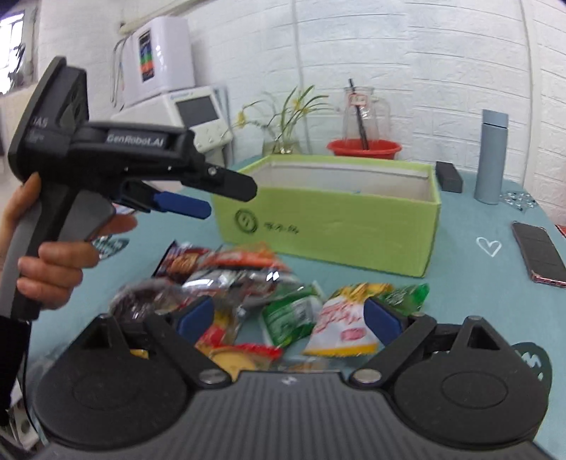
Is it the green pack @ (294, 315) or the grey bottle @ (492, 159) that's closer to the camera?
The green pack
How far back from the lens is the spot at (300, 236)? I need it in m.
0.313 metres
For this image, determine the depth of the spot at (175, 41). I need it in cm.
62.4 centimetres
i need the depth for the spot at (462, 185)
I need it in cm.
50.7 centimetres
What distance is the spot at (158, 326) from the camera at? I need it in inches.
2.9 inches
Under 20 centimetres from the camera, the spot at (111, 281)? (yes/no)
No
